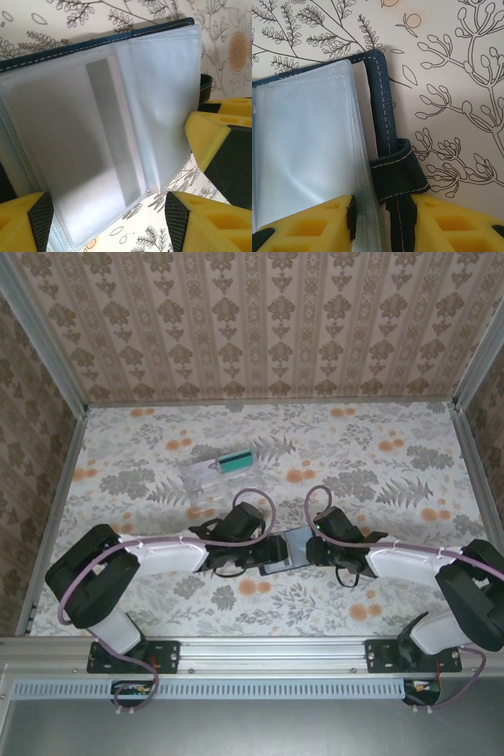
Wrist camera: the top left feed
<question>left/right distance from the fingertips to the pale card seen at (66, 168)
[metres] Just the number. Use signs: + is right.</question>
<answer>-0.020</answer>
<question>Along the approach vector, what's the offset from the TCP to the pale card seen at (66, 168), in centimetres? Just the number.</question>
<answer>0.8</answer>
